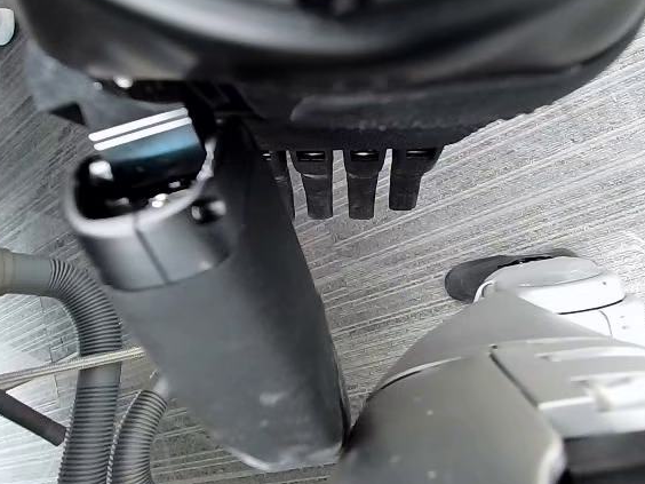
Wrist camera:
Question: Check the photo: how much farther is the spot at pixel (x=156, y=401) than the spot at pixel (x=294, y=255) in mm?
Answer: 386 mm

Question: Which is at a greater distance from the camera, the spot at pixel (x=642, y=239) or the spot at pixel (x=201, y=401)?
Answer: The spot at pixel (x=642, y=239)

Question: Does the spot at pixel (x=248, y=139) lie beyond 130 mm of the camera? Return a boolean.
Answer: False

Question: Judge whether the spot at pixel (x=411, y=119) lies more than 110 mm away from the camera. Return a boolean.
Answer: False

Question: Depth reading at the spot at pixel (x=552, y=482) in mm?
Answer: 50 mm

